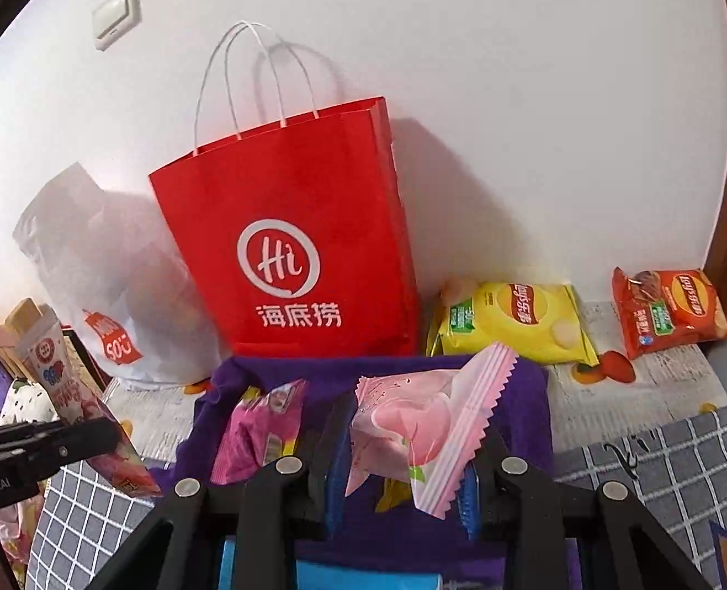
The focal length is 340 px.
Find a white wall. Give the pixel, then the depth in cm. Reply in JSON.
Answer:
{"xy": [505, 78], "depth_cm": 27.0}

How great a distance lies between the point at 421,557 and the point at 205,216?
0.340 meters

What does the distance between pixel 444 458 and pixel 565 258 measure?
0.386 meters

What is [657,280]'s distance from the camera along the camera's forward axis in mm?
321

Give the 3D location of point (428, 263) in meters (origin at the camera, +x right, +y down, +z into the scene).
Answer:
(0.079, -0.039, 0.412)

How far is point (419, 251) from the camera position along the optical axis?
404 millimetres

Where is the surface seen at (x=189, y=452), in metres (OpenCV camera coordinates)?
(-0.180, 0.153, 0.283)

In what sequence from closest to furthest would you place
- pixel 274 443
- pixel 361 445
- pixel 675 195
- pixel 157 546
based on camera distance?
pixel 157 546
pixel 361 445
pixel 274 443
pixel 675 195

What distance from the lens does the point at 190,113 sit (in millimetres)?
329

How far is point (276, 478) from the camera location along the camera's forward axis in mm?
72

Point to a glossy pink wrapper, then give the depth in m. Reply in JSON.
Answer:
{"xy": [428, 425], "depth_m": 0.086}

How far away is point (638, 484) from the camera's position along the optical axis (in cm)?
18.2

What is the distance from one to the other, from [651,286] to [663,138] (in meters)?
0.192

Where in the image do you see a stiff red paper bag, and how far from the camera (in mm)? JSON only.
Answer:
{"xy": [296, 227], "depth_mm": 283}

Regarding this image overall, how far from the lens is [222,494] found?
2.73 inches

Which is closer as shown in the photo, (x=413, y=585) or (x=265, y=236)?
(x=413, y=585)

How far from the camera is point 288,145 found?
237 millimetres

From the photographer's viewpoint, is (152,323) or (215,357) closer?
(152,323)

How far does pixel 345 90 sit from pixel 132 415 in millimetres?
496

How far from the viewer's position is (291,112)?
325 mm

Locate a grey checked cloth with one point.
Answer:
[699, 464]
